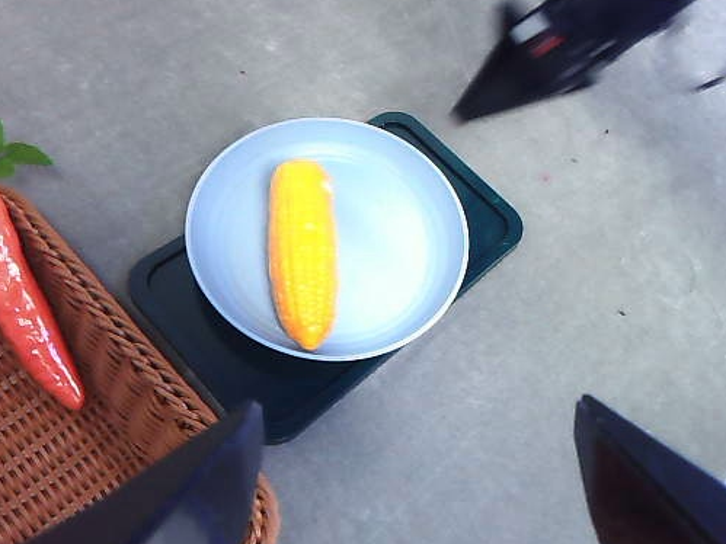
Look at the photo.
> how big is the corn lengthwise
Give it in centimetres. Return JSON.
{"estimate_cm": 13.6}
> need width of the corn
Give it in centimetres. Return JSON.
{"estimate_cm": 4.4}
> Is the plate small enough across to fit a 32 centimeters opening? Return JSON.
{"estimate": true}
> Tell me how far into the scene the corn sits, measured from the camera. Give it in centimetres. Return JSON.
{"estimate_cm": 45.4}
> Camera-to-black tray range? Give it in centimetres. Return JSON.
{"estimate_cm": 43.9}
